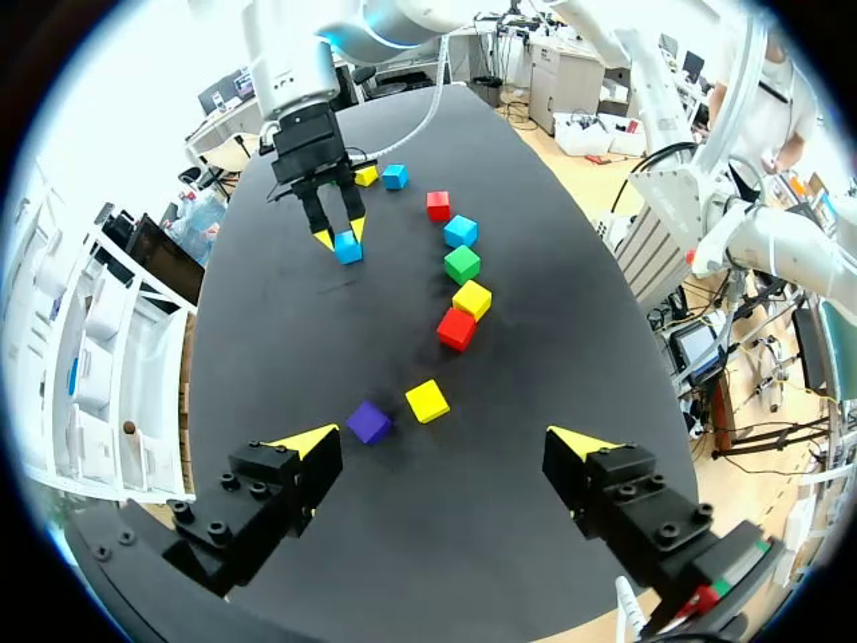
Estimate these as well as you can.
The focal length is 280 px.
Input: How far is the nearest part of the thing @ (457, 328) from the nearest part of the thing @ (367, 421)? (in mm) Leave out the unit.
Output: 93
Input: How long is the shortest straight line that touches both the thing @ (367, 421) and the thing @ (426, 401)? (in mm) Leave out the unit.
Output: 24
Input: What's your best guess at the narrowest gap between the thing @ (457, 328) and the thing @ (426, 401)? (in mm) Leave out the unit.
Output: 41
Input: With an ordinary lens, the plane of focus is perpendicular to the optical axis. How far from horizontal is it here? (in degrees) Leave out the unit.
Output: 26
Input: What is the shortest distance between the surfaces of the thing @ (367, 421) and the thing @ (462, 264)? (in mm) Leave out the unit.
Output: 163
